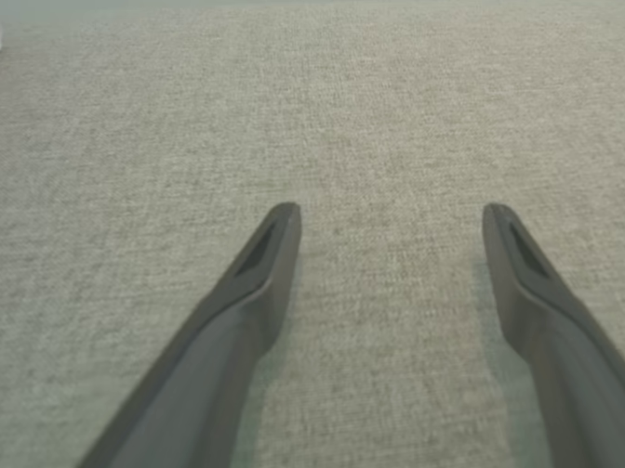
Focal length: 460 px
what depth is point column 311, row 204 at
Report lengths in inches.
4.9 inches
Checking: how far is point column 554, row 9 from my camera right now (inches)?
8.7 inches
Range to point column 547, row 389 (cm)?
6.7 centimetres
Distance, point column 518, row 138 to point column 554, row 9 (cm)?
13.9 centimetres
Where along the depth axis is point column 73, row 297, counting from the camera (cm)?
11.2 centimetres
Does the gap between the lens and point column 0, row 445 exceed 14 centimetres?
No
